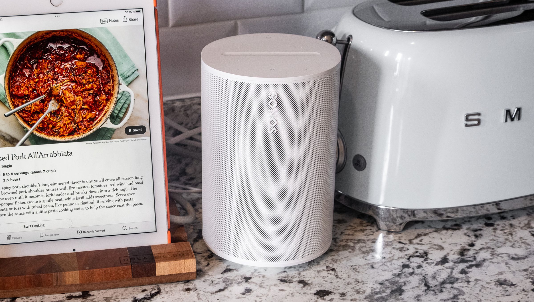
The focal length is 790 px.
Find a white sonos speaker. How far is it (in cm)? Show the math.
Location: (268, 147)
Edge pixels: (267, 266), (272, 33)
Apparent span = sqrt((272 - 267)^2 + (266 - 33)^2) = 233 px
Actual span ≈ 19.3 cm
Distance from the camera = focal length * actual span / apparent span = 790 * 19.3 / 233 = 65.4 cm
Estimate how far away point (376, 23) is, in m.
0.702
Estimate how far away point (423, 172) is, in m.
0.711
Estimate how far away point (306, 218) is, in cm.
67.7
